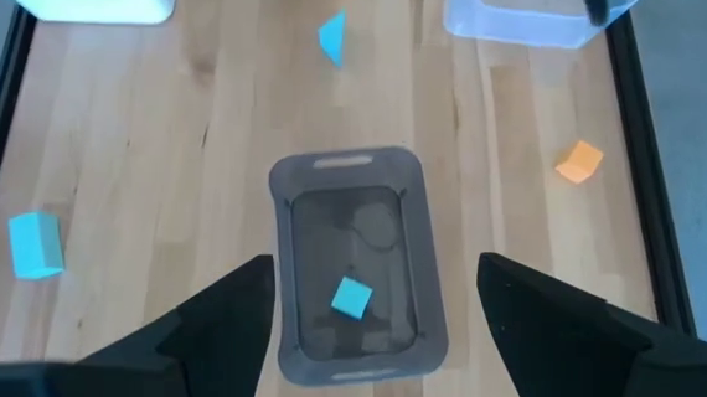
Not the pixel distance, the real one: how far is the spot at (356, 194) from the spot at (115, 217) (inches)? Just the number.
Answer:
10.6
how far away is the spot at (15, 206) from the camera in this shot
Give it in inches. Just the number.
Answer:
17.3
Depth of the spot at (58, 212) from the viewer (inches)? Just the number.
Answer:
17.2
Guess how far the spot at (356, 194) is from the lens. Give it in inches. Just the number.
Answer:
17.6
